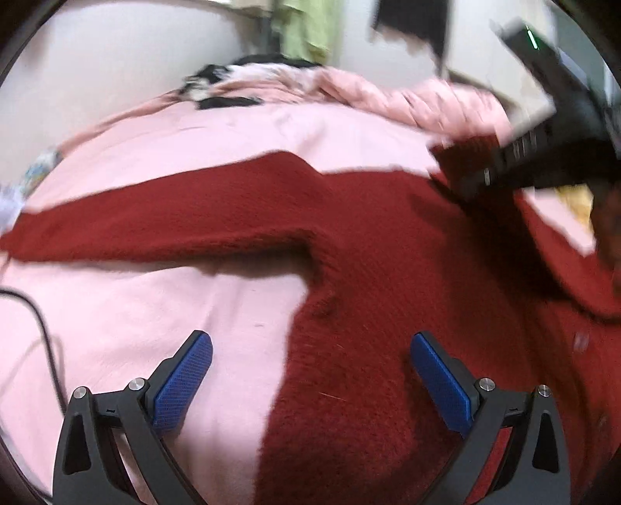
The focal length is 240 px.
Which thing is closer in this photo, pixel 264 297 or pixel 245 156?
pixel 264 297

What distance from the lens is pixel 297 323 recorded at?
109mm

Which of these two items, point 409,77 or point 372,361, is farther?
point 409,77

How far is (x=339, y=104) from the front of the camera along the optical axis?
78.0 centimetres

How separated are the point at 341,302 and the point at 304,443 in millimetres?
75

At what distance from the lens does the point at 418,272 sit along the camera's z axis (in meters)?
0.155

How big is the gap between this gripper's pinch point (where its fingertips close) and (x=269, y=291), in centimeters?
3.0

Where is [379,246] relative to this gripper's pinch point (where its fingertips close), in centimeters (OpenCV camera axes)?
(5.0, -4.7, 3.6)

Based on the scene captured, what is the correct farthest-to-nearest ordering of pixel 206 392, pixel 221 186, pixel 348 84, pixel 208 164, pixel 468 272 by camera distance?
1. pixel 348 84
2. pixel 208 164
3. pixel 221 186
4. pixel 468 272
5. pixel 206 392

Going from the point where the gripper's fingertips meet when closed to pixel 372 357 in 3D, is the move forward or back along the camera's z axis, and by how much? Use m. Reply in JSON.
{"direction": "back", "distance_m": 0.024}

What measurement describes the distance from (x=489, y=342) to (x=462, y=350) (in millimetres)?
29

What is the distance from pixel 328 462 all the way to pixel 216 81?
1087mm

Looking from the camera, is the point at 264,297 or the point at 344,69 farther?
the point at 344,69

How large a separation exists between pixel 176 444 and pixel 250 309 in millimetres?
81

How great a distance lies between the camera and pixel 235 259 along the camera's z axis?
143 millimetres

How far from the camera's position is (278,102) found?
710 millimetres

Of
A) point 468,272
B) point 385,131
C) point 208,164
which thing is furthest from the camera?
point 385,131

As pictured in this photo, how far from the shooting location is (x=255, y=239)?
12.8 centimetres

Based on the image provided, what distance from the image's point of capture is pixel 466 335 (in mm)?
123

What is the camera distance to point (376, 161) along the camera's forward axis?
0.337 metres

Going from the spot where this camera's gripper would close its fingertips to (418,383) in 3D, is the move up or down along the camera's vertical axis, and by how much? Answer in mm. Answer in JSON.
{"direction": "down", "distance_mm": 25}

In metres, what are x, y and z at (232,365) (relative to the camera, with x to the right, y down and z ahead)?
(-0.036, 0.047, 0.100)

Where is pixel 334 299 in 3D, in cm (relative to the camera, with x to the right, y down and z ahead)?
(1.3, 1.8, 12.1)

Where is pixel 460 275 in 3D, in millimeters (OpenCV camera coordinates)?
(118, 9, 160)

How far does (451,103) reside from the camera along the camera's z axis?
58.7cm

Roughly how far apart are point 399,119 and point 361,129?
1.002 ft
